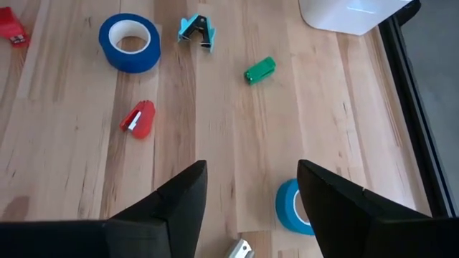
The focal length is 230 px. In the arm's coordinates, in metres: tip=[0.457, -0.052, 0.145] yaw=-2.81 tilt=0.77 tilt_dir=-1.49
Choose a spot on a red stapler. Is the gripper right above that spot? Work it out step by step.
Red stapler: at (138, 119)
Where the gripper would land: (211, 197)
Offset right in the image ≈ -0.081 m
Offset up in the image ≈ 0.072 m
Image right, in the arm's axes = (cos(yaw), sin(yaw)) = (cos(-2.81), sin(-2.81)) = (-0.946, -0.326)
Image up, in the arm's axes = (-sin(yaw), cos(yaw)) = (0.326, -0.946)
Move = offset right × image right + offset up × image up = -0.081 × (-0.946, -0.326) + 0.072 × (0.326, -0.946) = (0.100, -0.042) m
New position = tip + move = (0.457, -0.052) + (0.100, -0.042) = (0.557, -0.094) m
Distance to move = √(0.100² + (-0.042)²) = 0.108 m
Lined up (within 0.02 m)? 0.108 ≥ 0.02, so no
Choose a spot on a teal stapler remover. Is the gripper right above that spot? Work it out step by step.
Teal stapler remover: at (196, 29)
Where the gripper would land: (211, 197)
Offset right in the image ≈ -0.029 m
Offset up in the image ≈ 0.199 m
Image right, in the arm's axes = (cos(yaw), sin(yaw)) = (cos(-2.81), sin(-2.81)) = (-0.946, -0.326)
Image up, in the arm's axes = (-sin(yaw), cos(yaw)) = (0.326, -0.946)
Move = offset right × image right + offset up × image up = -0.029 × (-0.946, -0.326) + 0.199 × (0.326, -0.946) = (0.092, -0.179) m
New position = tip + move = (0.457, -0.052) + (0.092, -0.179) = (0.549, -0.231) m
Distance to move = √(0.092² + (-0.179)²) = 0.201 m
Lined up (within 0.02 m)? 0.201 ≥ 0.02, so no
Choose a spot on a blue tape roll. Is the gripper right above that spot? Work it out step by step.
Blue tape roll: at (129, 43)
Where the gripper would land: (211, 197)
Offset right in the image ≈ -0.106 m
Offset up in the image ≈ 0.172 m
Image right, in the arm's axes = (cos(yaw), sin(yaw)) = (cos(-2.81), sin(-2.81)) = (-0.946, -0.326)
Image up, in the arm's axes = (-sin(yaw), cos(yaw)) = (0.326, -0.946)
Move = offset right × image right + offset up × image up = -0.106 × (-0.946, -0.326) + 0.172 × (0.326, -0.946) = (0.156, -0.128) m
New position = tip + move = (0.457, -0.052) + (0.156, -0.128) = (0.613, -0.180) m
Distance to move = √(0.156² + (-0.128)²) = 0.202 m
Lined up (within 0.02 m)? 0.202 ≥ 0.02, so no
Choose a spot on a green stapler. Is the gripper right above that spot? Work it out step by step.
Green stapler: at (259, 69)
Where the gripper would land: (211, 197)
Offset right in the image ≈ 0.052 m
Offset up in the image ≈ 0.151 m
Image right, in the arm's axes = (cos(yaw), sin(yaw)) = (cos(-2.81), sin(-2.81)) = (-0.946, -0.326)
Image up, in the arm's axes = (-sin(yaw), cos(yaw)) = (0.326, -0.946)
Move = offset right × image right + offset up × image up = 0.052 × (-0.946, -0.326) + 0.151 × (0.326, -0.946) = (0.000, -0.160) m
New position = tip + move = (0.457, -0.052) + (0.000, -0.160) = (0.457, -0.212) m
Distance to move = √(0.000² + (-0.160)²) = 0.160 m
Lined up (within 0.02 m)? 0.160 ≥ 0.02, so no
